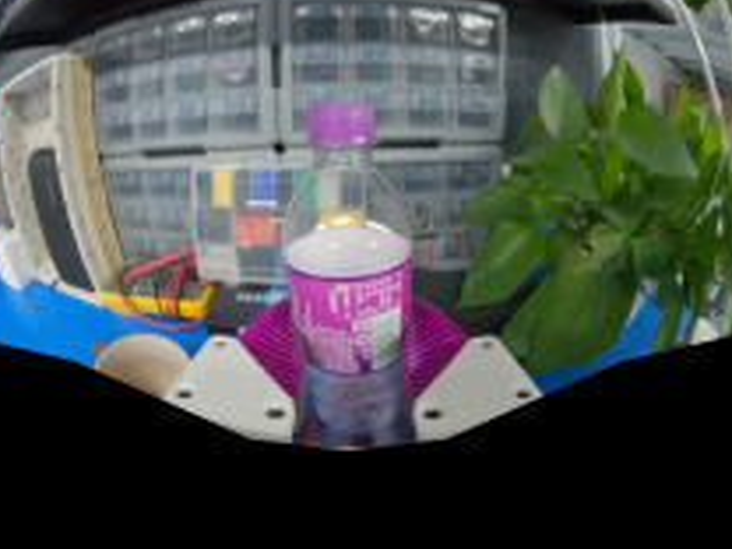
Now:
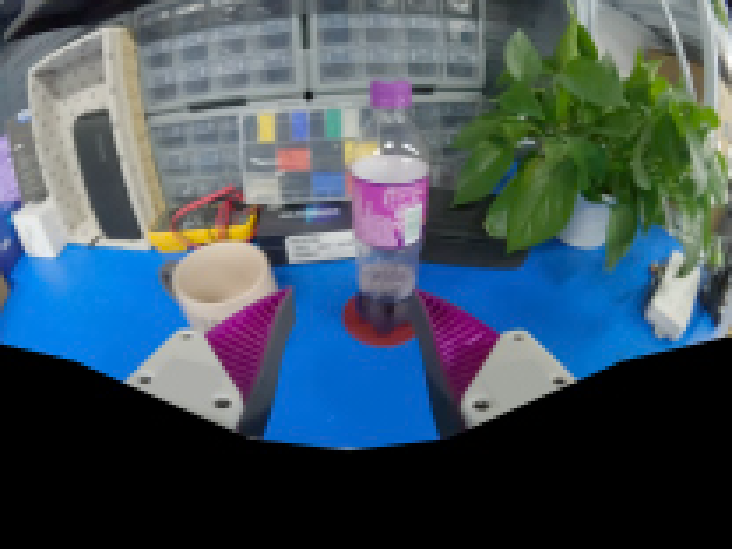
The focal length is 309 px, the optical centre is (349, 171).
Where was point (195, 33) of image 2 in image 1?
[151, 64]
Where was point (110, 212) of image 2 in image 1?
[65, 259]
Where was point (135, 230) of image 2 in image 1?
[87, 284]
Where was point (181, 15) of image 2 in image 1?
[137, 42]
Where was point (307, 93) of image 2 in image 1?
[277, 145]
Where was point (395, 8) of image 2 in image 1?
[393, 38]
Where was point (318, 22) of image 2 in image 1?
[293, 55]
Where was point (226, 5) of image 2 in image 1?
[186, 31]
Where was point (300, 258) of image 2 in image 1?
hidden
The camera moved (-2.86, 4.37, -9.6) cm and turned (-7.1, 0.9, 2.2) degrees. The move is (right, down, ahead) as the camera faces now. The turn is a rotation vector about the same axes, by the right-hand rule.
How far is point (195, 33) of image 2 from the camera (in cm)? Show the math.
Match in image 1: (151, 64)
Lens distortion: too large to triangulate
Depth by eye: about 38.3 cm
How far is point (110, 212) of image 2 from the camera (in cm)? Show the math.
Match in image 1: (65, 259)
Lens distortion: too large to triangulate
Depth by eye: about 38.4 cm
